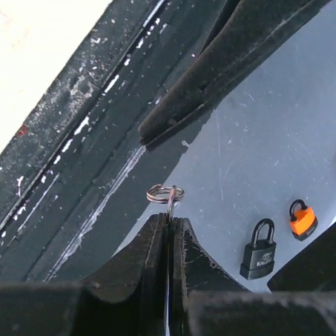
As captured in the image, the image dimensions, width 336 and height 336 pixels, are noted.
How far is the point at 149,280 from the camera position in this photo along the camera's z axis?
77 mm

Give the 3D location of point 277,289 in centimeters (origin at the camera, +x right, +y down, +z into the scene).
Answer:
(3.5, 3.9, 9.9)

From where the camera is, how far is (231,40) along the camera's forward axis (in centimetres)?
8.6

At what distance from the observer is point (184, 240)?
0.105 metres

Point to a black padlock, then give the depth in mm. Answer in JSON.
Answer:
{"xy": [259, 249], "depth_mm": 455}

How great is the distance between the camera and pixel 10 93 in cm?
25.0

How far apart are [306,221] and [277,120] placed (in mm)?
198

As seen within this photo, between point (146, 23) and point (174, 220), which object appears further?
point (146, 23)

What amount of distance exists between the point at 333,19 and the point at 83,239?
41.2 centimetres

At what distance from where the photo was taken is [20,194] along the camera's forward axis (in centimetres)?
27.9

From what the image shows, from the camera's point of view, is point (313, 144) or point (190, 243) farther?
point (313, 144)

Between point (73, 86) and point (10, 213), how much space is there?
0.399ft

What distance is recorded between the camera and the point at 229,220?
0.427 meters

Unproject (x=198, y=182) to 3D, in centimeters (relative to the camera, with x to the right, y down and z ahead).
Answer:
(3.6, 1.7, 37.5)

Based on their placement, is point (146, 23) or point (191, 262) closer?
point (191, 262)

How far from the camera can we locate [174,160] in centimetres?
34.4

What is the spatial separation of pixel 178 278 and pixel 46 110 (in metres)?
0.229

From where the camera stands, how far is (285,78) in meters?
0.395

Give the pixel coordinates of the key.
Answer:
[165,193]
